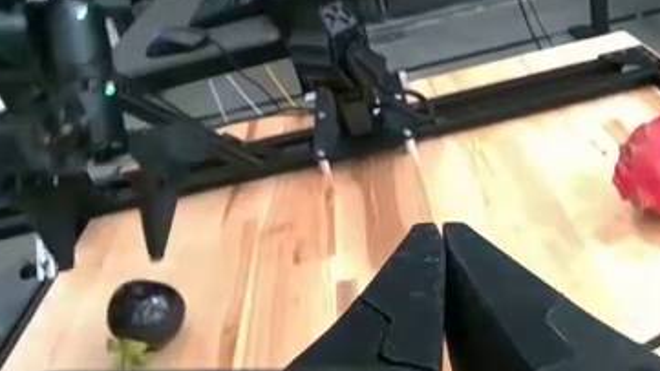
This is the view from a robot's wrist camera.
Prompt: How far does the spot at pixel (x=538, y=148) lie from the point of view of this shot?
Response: about 63.1 centimetres

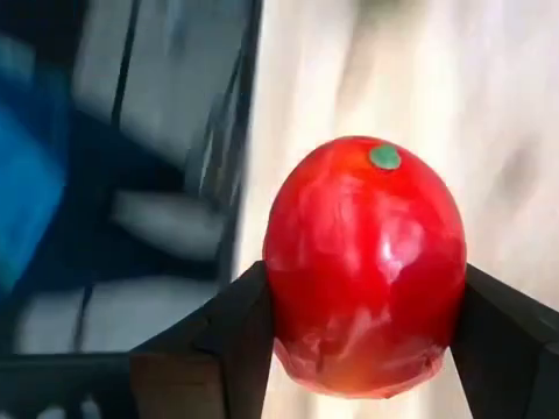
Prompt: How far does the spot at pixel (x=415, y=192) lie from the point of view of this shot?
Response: about 7.9 centimetres

